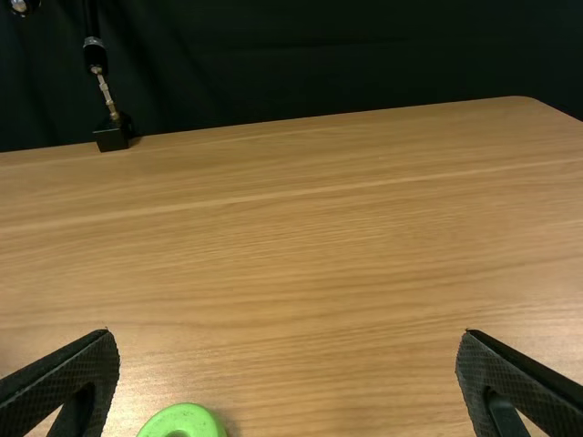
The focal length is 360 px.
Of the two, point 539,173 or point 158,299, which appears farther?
point 539,173

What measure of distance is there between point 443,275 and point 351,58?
0.486 metres

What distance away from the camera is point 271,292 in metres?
0.298

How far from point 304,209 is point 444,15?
0.482 m

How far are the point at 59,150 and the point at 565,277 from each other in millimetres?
690

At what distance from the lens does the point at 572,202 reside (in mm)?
359

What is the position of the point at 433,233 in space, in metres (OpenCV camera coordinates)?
(0.142, 0.013, 0.340)

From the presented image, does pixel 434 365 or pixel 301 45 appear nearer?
pixel 434 365

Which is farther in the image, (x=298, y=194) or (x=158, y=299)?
(x=298, y=194)

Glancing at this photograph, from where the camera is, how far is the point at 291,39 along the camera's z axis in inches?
24.47

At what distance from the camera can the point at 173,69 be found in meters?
0.643

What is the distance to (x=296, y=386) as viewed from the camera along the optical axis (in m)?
0.231

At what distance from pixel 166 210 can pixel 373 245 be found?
0.774 ft

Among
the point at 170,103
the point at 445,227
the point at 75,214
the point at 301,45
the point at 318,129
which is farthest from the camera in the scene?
the point at 170,103

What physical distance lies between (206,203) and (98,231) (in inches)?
4.78

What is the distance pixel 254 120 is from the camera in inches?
27.77

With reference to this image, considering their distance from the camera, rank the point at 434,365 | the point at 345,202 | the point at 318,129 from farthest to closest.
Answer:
the point at 318,129, the point at 345,202, the point at 434,365

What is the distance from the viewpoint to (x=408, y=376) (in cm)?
23.0

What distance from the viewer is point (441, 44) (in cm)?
63.2

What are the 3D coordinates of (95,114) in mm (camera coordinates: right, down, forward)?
(-355, -198, 654)

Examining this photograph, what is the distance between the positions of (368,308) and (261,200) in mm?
187

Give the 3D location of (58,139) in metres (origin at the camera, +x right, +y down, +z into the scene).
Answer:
(-0.441, -0.157, 0.680)

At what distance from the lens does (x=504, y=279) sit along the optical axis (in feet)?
0.945
